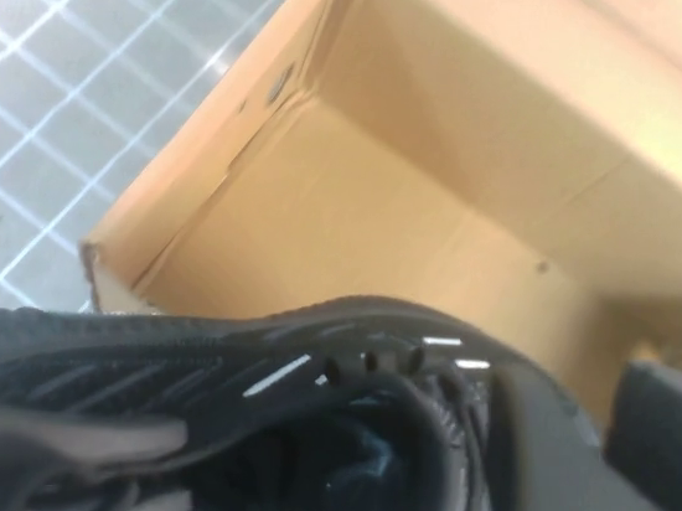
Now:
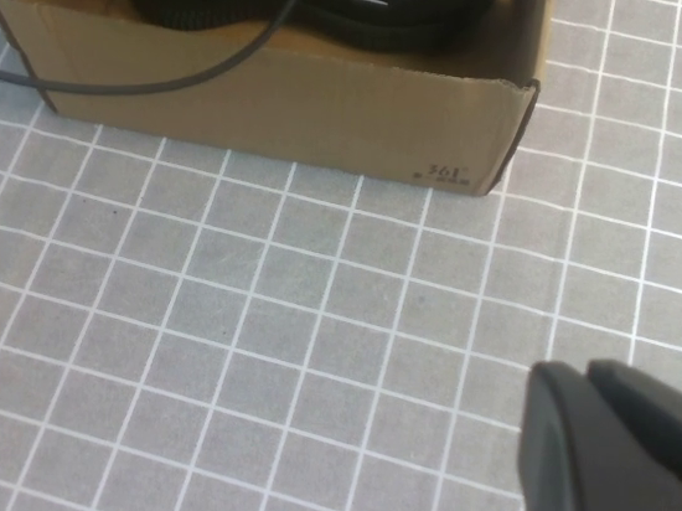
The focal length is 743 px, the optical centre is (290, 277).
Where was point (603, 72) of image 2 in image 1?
out of view
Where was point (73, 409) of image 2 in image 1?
out of view
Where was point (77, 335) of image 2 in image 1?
out of view
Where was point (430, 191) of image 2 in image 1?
out of view
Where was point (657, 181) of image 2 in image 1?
out of view
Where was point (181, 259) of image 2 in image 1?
out of view
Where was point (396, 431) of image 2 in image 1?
out of view
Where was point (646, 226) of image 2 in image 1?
out of view
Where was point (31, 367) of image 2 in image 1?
out of view
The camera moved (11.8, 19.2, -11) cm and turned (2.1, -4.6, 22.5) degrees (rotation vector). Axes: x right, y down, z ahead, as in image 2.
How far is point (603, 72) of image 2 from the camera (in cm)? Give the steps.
Same point in image 1: out of view, so can't triangulate
Depth by eye: about 55.3 cm
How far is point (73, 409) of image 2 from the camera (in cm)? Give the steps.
Same point in image 1: out of view, so can't triangulate
Depth by eye: about 46.7 cm
